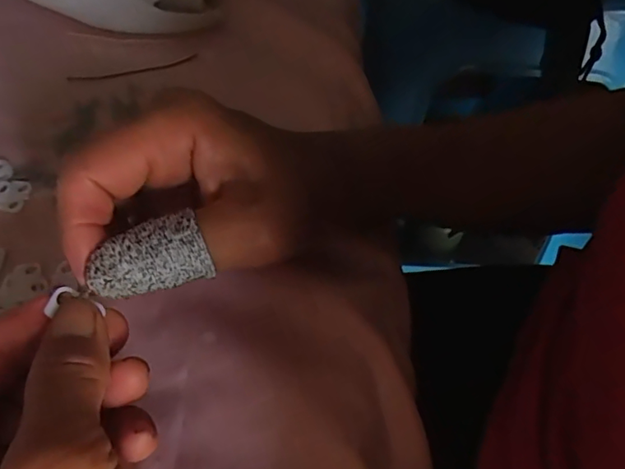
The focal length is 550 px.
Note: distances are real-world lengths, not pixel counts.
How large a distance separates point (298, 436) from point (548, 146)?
0.685 ft

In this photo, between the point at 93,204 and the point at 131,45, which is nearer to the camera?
the point at 93,204

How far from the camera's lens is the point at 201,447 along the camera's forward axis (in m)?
0.204

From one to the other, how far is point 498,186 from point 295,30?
178 millimetres

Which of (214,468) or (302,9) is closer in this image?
(214,468)

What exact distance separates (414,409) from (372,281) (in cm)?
5.8

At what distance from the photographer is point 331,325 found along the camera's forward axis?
238mm

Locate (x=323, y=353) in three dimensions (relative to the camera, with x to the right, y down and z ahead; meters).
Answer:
(0.004, 0.050, 0.230)

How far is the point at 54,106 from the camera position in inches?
12.25

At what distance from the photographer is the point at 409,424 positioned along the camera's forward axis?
0.233 m

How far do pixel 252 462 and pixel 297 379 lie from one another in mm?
36

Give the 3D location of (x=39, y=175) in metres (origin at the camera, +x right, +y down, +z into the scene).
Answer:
(-0.141, -0.031, 0.279)

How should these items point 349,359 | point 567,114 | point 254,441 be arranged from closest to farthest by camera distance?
point 254,441
point 349,359
point 567,114

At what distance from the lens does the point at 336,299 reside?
0.804 ft

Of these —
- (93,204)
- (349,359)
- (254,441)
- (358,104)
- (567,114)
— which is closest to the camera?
(93,204)

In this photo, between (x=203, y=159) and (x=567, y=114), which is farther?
(x=567, y=114)

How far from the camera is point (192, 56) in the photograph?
345mm

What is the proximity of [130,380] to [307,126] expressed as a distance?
23.6cm

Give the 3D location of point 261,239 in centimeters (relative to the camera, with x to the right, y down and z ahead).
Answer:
(-1.9, 0.2, 19.7)

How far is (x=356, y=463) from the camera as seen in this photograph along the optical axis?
0.207 meters

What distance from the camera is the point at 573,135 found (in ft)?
1.025

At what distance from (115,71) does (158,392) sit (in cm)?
20.8

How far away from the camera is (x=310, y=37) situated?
0.379 m
